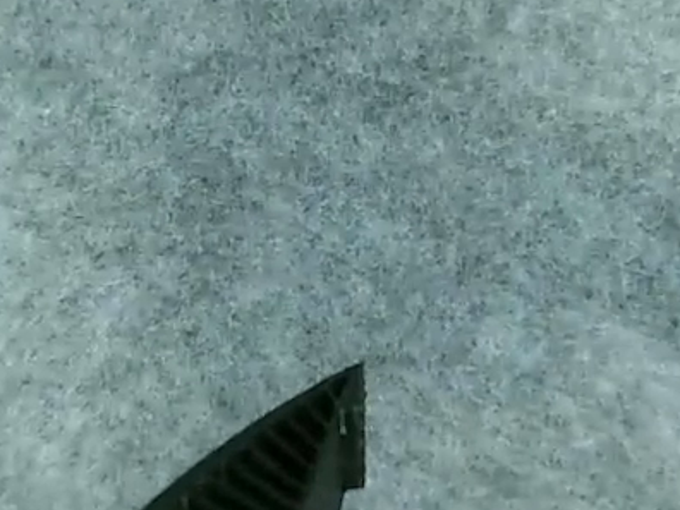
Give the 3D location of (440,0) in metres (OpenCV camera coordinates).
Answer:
(0.020, -0.049, 0.151)

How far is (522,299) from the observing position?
142mm

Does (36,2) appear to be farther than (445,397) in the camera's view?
Yes

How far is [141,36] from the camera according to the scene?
0.541 ft

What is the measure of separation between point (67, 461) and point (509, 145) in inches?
4.22

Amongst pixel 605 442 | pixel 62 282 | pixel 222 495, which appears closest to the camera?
pixel 222 495

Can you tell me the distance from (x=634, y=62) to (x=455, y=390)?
70 mm

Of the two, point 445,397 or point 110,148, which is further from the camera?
point 110,148

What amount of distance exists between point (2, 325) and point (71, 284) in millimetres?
17

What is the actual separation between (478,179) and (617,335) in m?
0.04

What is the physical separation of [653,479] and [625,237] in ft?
0.14

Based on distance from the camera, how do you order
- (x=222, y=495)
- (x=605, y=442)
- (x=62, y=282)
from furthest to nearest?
1. (x=62, y=282)
2. (x=605, y=442)
3. (x=222, y=495)

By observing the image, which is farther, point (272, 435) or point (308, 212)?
point (308, 212)

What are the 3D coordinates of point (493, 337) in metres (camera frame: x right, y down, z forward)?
(0.029, 0.015, 0.143)

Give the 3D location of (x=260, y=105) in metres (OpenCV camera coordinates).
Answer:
(-0.016, -0.030, 0.158)

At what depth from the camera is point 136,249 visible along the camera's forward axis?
0.16 meters

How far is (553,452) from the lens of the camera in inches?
5.44

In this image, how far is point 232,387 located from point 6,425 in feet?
0.16

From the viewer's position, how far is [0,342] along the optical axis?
0.542 ft

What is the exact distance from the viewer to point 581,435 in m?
0.14

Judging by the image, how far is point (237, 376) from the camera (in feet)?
0.50

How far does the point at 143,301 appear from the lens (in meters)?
0.16

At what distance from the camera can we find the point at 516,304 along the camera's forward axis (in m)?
0.14
